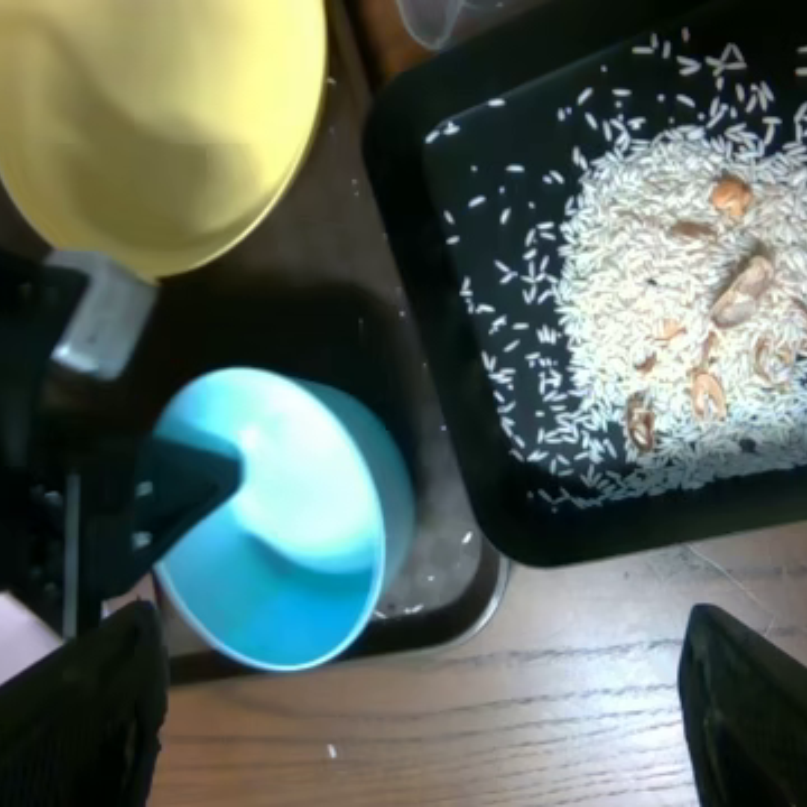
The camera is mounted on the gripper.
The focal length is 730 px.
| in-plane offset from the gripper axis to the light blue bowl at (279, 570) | left by 6.3 cm, then down by 13.7 cm |
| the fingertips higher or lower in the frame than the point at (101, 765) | higher |
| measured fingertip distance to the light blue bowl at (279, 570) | 24.9 cm |
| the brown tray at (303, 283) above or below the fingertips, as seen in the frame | above |
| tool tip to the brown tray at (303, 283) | 24.8 cm |
